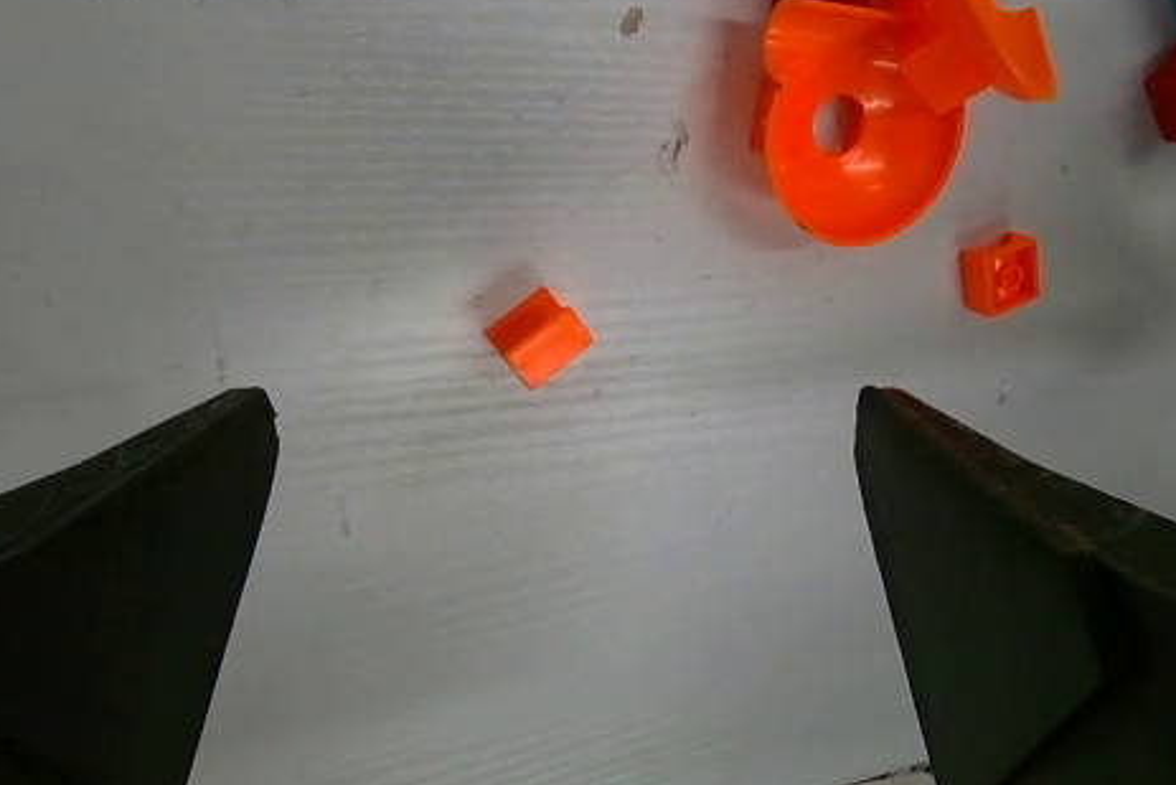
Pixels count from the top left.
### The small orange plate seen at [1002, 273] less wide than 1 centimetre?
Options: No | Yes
No

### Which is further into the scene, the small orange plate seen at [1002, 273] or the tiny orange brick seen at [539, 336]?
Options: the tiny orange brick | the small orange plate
the small orange plate

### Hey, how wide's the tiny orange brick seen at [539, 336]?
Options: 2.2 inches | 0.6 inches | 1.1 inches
0.6 inches

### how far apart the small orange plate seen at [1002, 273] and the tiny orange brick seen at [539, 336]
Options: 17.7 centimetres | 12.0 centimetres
12.0 centimetres

